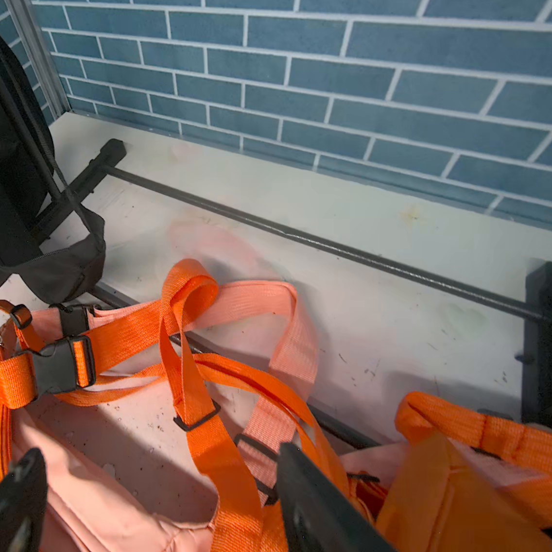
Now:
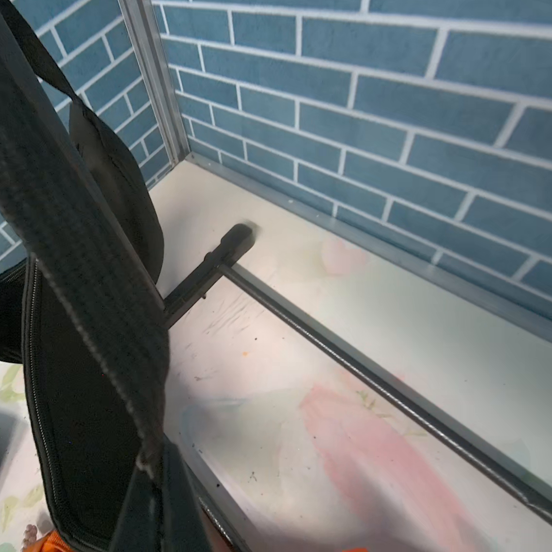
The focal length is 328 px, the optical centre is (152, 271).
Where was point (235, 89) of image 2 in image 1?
[96, 40]
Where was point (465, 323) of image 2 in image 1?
[256, 169]
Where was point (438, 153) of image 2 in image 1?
[221, 59]
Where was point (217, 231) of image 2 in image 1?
[98, 147]
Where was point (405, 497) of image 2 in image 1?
[229, 258]
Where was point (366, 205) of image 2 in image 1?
[196, 116]
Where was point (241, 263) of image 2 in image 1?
[118, 167]
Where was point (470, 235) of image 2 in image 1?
[250, 116]
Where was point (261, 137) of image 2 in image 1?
[121, 79]
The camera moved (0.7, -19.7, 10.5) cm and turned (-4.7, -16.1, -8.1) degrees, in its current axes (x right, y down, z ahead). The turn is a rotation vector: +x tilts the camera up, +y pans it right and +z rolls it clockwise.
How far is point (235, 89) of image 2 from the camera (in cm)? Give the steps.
Match in image 1: (96, 40)
Lens distortion: small, but non-square pixels can throw off triangulation
Depth: about 43.1 cm
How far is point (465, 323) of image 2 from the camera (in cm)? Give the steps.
Match in image 1: (256, 169)
Lens distortion: small, but non-square pixels can throw off triangulation
Depth: about 32.0 cm
